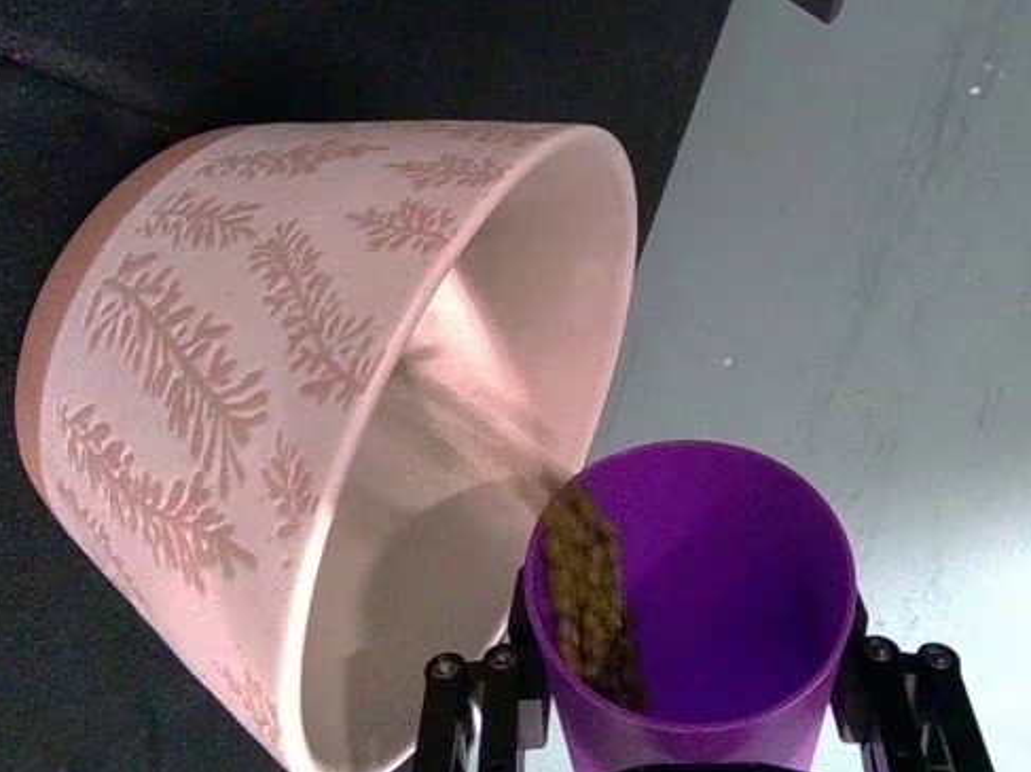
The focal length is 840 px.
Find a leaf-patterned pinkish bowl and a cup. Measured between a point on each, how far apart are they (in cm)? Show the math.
Leaf-patterned pinkish bowl: pixel (181, 331), depth ≈ 12.8 cm
Cup: pixel (727, 582), depth ≈ 16.6 cm
Difference across the image ≈ 10.3 cm
Depth difference = 16.6 - 12.8 = 3.8 cm
Distance = sqrt(difference across the image^2 + depth difference^2) = sqrt(10.3^2 + 3.8^2) = 11.0 cm
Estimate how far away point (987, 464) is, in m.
0.748
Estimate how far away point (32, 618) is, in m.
0.171
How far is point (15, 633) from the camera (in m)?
0.168
